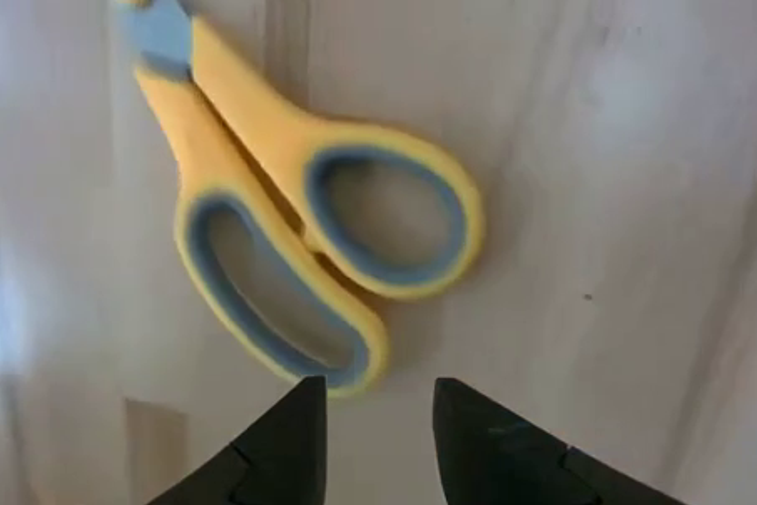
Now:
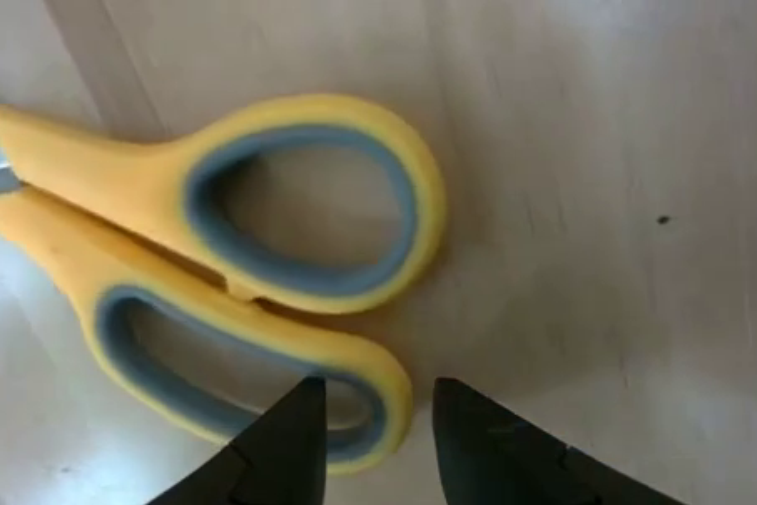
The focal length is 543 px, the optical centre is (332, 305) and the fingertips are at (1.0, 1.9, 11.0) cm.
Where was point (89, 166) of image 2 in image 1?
[250, 98]
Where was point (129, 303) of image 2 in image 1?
[224, 208]
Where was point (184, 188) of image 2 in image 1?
[311, 155]
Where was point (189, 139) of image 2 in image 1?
[330, 124]
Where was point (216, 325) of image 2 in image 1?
[283, 254]
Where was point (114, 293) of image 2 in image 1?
[218, 194]
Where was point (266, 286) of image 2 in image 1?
[331, 249]
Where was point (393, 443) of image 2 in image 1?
[366, 386]
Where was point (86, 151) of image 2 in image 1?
[253, 87]
